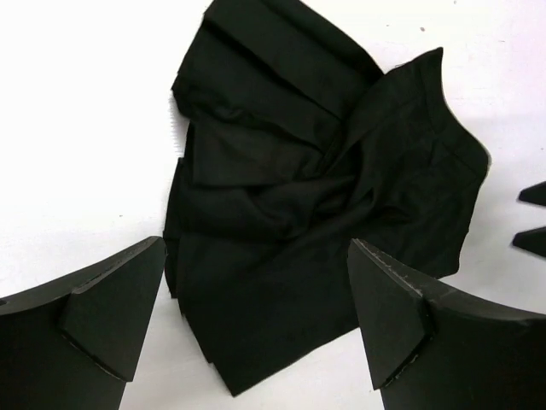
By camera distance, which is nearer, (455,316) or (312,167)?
(455,316)

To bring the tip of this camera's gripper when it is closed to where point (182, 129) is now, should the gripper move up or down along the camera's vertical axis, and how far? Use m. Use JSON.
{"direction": "up", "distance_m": 0.097}

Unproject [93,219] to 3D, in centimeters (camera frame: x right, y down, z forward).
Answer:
(-16.3, 1.0, 31.4)

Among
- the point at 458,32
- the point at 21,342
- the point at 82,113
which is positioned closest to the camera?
the point at 21,342

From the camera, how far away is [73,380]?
8.2 cm

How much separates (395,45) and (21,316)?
1.548 ft

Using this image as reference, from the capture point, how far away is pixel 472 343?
0.059 m

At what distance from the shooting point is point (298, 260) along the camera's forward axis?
35.2cm

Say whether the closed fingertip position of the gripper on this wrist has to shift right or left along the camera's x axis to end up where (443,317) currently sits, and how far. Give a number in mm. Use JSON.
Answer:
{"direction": "right", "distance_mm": 42}

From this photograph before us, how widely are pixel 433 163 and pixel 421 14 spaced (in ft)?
0.701

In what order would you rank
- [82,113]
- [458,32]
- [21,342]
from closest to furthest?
[21,342] < [82,113] < [458,32]

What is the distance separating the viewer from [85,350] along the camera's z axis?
87 mm

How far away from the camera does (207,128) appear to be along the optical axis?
12.97 inches

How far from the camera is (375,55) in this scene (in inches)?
16.18

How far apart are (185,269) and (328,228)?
0.485 ft

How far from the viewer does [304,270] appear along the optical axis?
0.357 metres

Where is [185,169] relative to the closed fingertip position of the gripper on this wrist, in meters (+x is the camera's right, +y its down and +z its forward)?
(-0.073, -0.054, 0.175)

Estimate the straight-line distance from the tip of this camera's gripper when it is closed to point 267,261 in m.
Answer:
0.202

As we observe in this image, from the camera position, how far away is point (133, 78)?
1.067 ft

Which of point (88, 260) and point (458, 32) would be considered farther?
point (458, 32)

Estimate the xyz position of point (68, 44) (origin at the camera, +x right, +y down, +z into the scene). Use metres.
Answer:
(-0.184, -0.152, 0.308)

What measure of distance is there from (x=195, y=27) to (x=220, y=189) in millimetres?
176

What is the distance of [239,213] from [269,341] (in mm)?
147

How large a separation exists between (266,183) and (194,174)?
0.067 m

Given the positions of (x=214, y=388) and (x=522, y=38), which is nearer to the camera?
(x=214, y=388)

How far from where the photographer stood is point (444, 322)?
6.9cm

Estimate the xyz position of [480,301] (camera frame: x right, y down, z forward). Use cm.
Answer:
(5.1, 2.2, 7.9)
